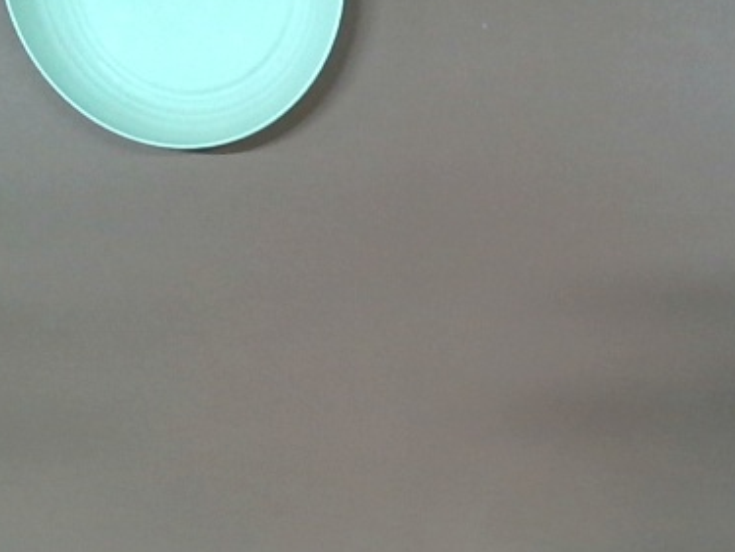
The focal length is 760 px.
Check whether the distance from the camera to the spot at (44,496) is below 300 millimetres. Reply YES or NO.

NO

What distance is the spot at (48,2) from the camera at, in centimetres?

about 53.9 centimetres

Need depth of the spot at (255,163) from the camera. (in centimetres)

about 56.4 centimetres

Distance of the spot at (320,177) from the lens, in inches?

about 22.1 inches

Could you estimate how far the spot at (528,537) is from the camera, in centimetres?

about 60.8 centimetres

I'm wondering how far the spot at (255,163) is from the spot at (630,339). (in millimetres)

about 311 millimetres

